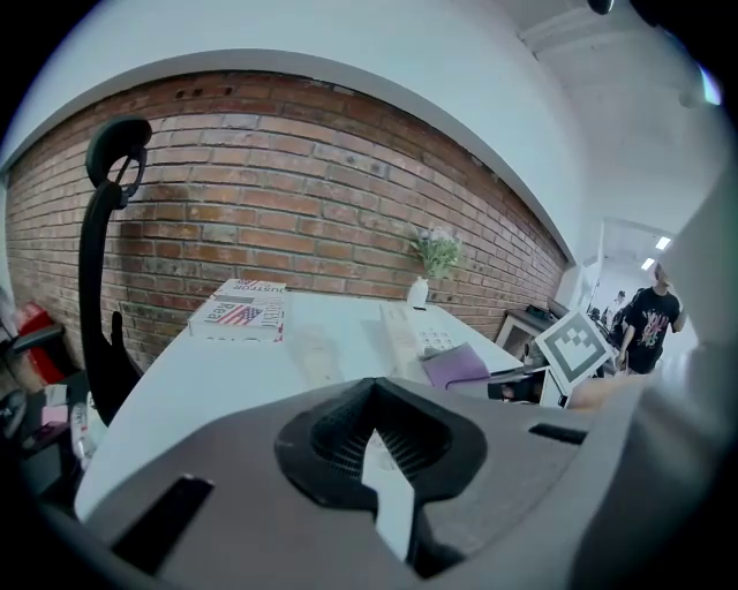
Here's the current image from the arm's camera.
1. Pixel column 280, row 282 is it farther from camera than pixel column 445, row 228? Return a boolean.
False
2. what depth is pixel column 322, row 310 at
Approx. 472mm.
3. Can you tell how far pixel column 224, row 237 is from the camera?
Approx. 416mm.
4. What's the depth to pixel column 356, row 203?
Approx. 521mm.
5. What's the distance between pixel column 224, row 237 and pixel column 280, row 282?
Approx. 225mm.
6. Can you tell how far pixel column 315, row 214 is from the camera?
Approx. 491mm.
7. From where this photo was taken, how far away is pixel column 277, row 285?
Approx. 466mm.
